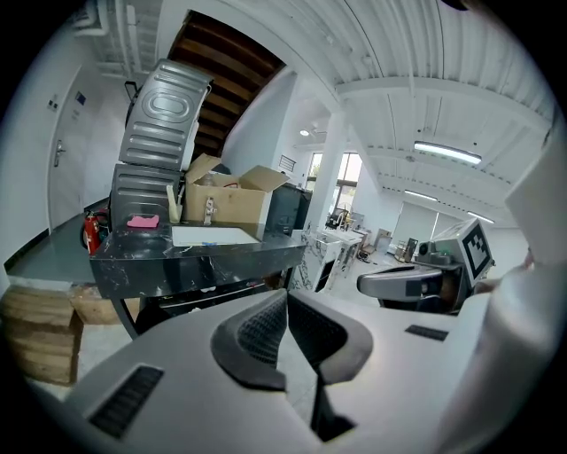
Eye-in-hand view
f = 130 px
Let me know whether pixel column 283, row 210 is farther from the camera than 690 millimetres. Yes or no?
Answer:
Yes
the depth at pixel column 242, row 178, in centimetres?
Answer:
It's roughly 134.0 centimetres from the lens.
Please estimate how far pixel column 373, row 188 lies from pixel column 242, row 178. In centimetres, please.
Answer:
Close to 624.4 centimetres.
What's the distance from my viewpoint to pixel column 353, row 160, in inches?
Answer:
Looks like 235.6 inches.
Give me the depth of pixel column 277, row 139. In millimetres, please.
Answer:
1240 millimetres.
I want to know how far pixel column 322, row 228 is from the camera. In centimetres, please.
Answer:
Close to 196.2 centimetres.
